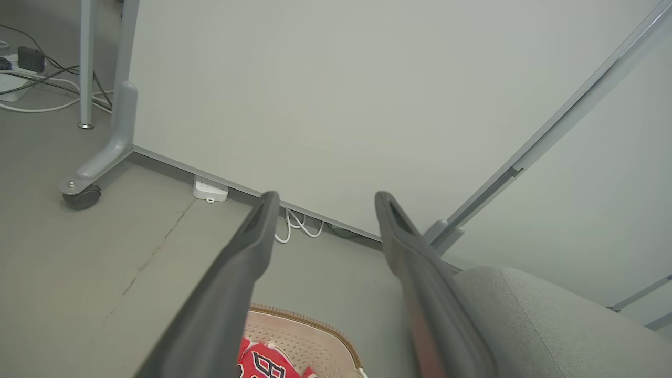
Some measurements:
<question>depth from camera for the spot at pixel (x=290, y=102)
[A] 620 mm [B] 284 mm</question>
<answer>A</answer>
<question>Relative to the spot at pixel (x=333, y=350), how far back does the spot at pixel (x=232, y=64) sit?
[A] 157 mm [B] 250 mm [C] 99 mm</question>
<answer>C</answer>
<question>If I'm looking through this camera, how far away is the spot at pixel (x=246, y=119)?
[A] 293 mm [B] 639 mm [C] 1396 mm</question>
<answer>B</answer>
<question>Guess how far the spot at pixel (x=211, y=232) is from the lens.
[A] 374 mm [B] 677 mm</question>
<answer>B</answer>
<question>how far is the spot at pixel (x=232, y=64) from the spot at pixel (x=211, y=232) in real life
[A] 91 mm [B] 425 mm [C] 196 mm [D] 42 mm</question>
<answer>B</answer>
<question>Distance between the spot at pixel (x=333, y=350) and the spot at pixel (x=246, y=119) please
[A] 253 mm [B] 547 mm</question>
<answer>B</answer>
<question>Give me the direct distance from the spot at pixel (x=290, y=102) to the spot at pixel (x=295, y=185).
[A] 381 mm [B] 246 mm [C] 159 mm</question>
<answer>B</answer>
